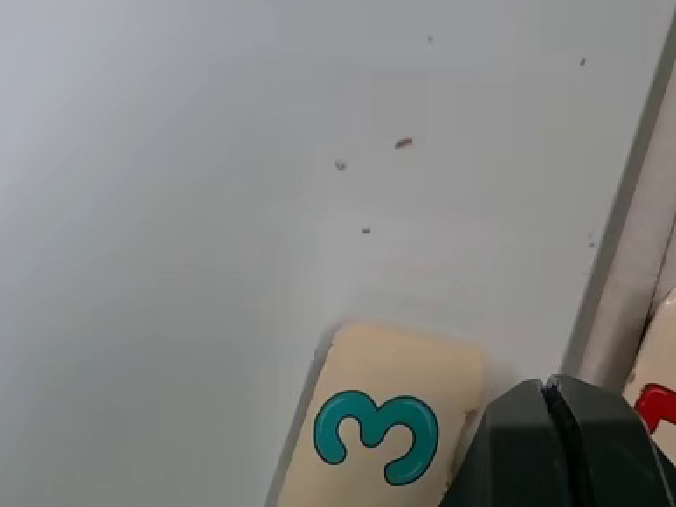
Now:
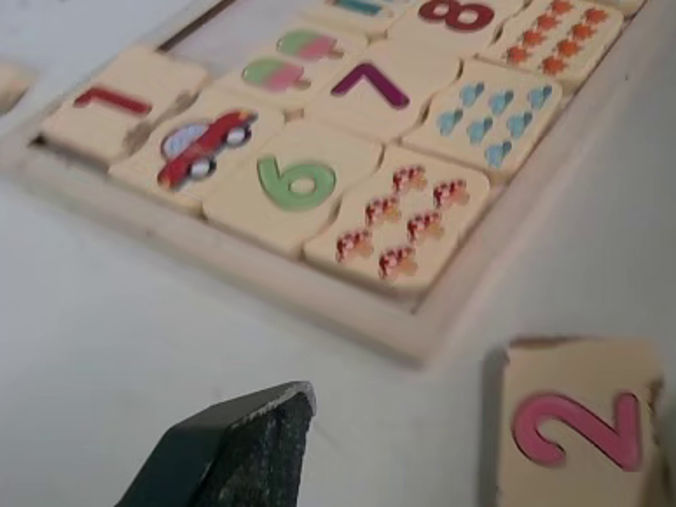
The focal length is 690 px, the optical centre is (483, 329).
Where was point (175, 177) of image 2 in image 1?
out of view
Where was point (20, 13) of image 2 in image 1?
[368, 197]
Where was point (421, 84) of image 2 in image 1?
out of view
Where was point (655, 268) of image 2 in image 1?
out of view
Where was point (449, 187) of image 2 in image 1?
out of view
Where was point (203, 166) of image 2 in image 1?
out of view
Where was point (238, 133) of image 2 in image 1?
out of view
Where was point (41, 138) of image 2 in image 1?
hidden
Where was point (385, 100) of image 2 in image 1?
out of view
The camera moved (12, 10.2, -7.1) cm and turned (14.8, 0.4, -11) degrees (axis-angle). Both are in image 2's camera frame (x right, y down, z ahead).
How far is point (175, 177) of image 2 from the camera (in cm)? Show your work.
Match in image 1: out of view, so can't triangulate
Depth ~ 15.3 cm
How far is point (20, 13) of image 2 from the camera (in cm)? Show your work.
Match in image 1: (368, 197)
Lens distortion: too large to triangulate
Depth ~ 20.7 cm
